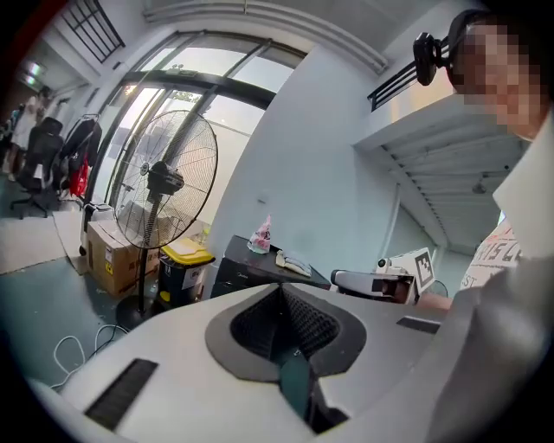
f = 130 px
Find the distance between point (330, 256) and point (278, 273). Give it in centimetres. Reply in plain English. The estimated distance from point (278, 273) to point (330, 256) is 113.1 cm.
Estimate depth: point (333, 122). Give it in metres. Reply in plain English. Seen from the camera, point (333, 122) lies at a depth of 1.386 m.
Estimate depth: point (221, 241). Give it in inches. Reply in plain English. The estimated depth of point (221, 241) from the camera is 46.8 in.
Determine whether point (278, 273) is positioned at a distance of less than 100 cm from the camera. Yes.
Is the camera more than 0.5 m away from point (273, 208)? Yes.
